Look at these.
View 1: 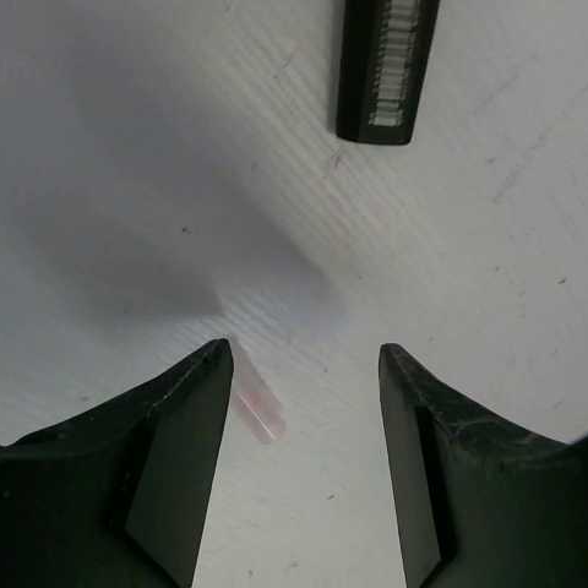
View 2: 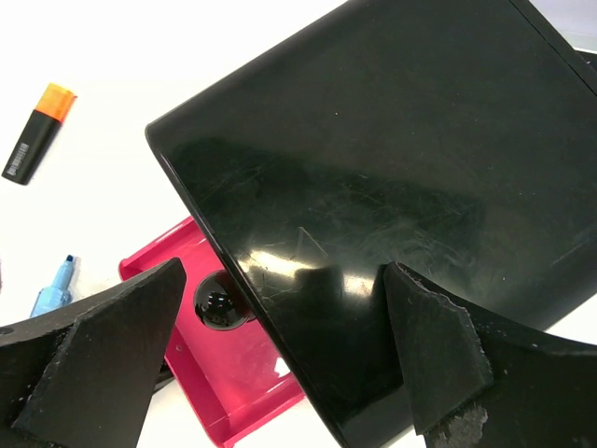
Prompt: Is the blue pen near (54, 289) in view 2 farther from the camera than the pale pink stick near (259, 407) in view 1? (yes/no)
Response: yes

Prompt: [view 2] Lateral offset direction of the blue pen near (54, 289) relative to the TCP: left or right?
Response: left

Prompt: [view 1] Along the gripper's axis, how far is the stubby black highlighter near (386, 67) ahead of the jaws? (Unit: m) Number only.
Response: 0.050

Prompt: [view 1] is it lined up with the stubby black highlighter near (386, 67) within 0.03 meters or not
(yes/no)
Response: no

